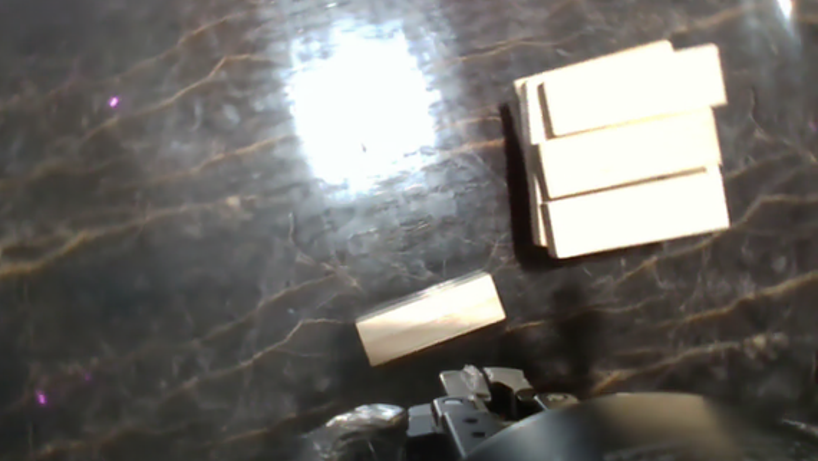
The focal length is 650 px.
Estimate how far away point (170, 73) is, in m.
0.35
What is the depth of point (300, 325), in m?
0.35
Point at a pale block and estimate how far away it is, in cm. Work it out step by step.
Pixel: (455, 308)
Opposite edges: (361, 341), (496, 293)
Size in the image = √((496 - 361)² + (341 - 293)²) = 143 px
Real size ≈ 7.5 cm
Distance = focal length · real size / size in the image = 650 · 7.5 / 143 = 34.1 cm
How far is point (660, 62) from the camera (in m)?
0.28
